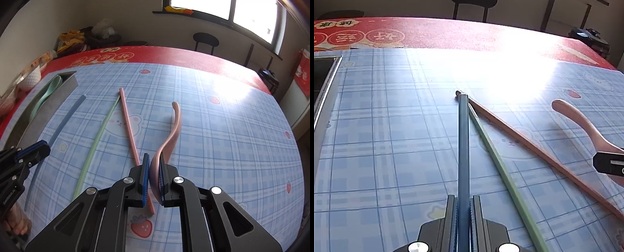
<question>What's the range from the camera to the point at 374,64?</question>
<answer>about 30.7 centimetres</answer>
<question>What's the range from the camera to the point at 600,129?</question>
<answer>about 29.4 centimetres</answer>
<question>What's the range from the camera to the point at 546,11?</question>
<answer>about 137.9 centimetres</answer>
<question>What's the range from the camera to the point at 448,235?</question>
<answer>about 8.6 centimetres</answer>
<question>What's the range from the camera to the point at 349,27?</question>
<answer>about 42.1 centimetres</answer>
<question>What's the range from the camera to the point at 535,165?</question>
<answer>about 21.4 centimetres</answer>
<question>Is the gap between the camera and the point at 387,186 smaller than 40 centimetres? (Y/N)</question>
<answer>Y</answer>
